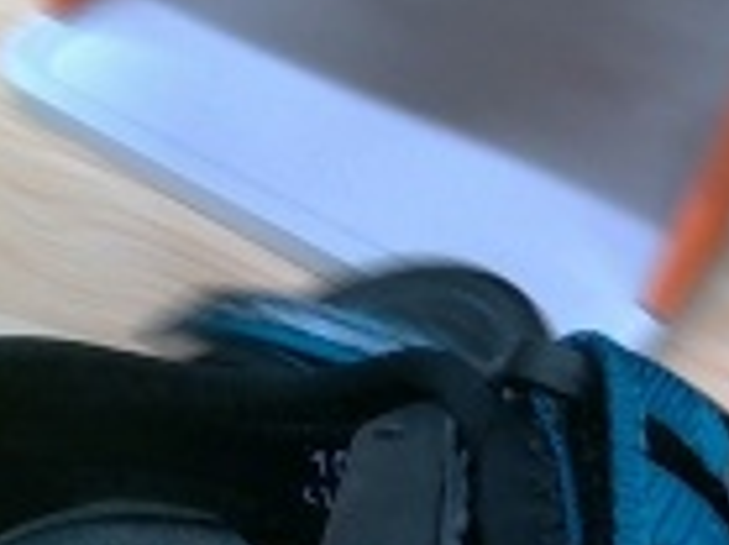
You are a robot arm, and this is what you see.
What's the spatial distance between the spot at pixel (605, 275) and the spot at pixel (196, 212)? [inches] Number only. 5.0
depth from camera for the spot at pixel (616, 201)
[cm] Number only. 33.0
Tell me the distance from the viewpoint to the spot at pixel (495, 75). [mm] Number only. 375
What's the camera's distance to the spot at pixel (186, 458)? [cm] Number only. 14.5
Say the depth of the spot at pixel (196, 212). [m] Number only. 0.360
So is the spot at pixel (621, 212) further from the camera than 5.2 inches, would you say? yes
